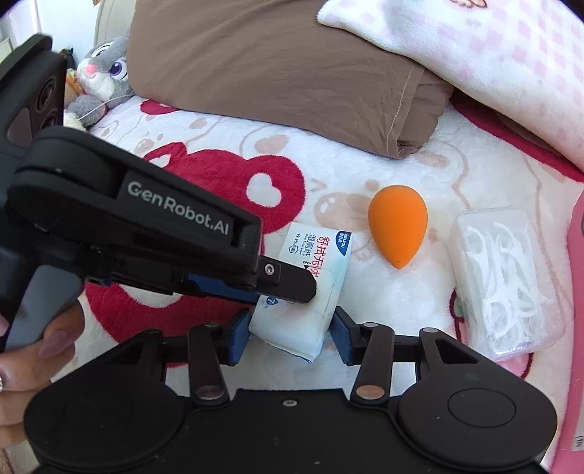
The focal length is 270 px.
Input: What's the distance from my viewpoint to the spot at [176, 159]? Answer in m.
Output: about 0.295 metres
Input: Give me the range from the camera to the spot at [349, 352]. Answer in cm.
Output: about 9.8 centimetres
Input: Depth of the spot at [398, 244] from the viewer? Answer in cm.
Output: about 15.4 centimetres
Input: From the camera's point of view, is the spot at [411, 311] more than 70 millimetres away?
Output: yes
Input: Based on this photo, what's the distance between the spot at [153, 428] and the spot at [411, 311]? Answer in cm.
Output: about 14.6 centimetres
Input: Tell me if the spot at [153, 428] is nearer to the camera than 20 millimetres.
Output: no
